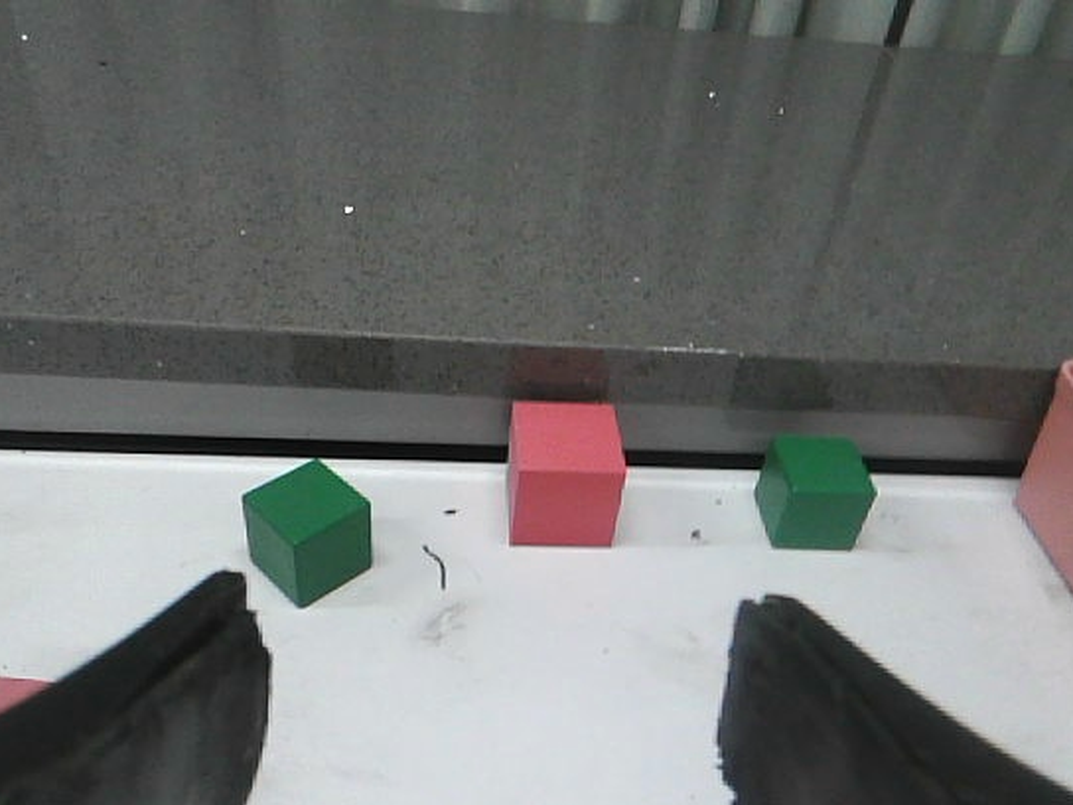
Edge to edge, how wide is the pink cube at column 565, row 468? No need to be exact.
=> 6 centimeters wide.
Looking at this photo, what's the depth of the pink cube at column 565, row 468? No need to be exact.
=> The depth is 51 centimeters.
